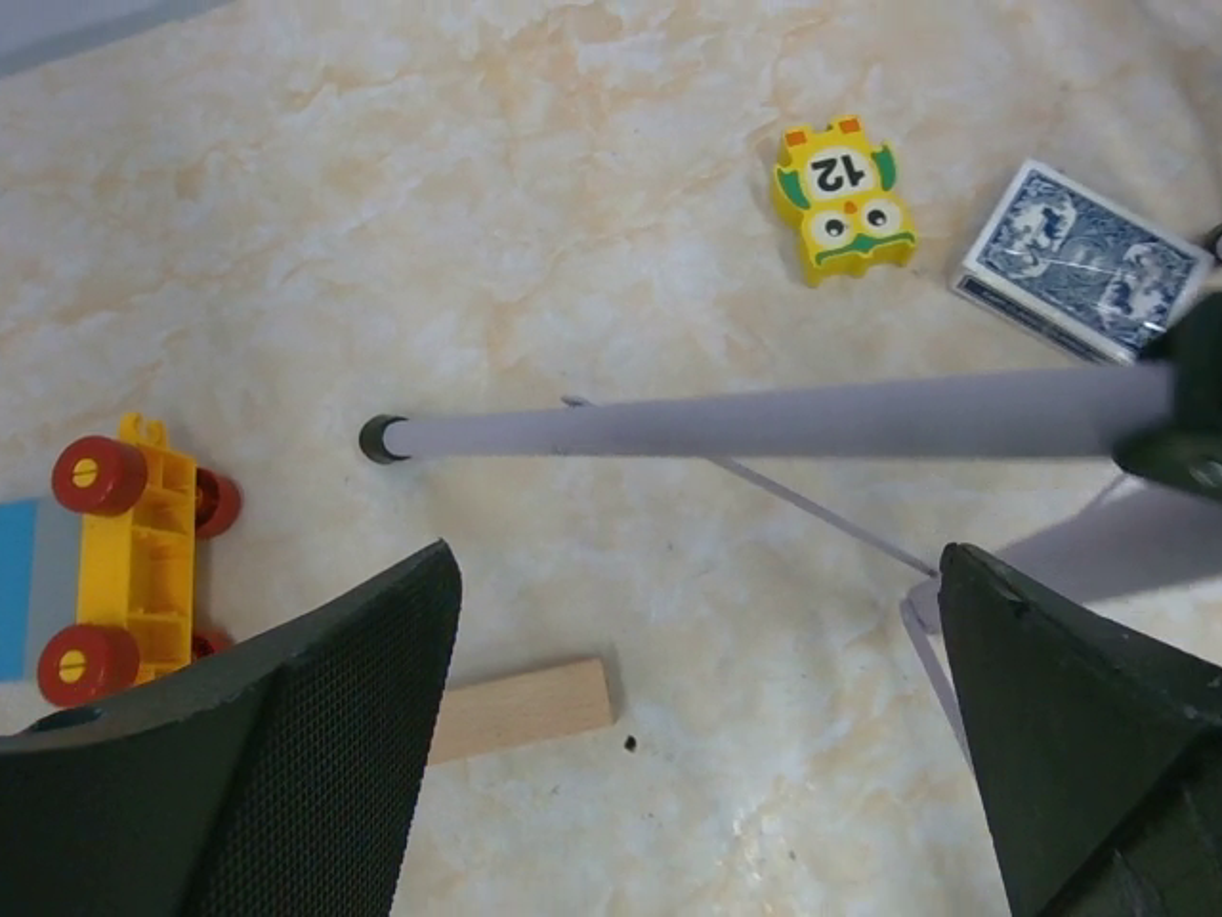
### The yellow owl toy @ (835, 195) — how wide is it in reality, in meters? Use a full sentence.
The span of the yellow owl toy @ (835, 195) from edge to edge is 0.050 meters.

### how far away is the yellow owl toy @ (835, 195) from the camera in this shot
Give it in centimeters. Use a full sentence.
Looking through the camera, the yellow owl toy @ (835, 195) is about 35.5 centimeters away.

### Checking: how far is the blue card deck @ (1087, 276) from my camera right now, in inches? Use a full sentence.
The blue card deck @ (1087, 276) has a depth from the camera of 13.6 inches.

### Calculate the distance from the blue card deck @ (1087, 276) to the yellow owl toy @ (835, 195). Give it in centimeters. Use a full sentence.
The estimated distance from the yellow owl toy @ (835, 195) to the blue card deck @ (1087, 276) is 11.2 centimeters.

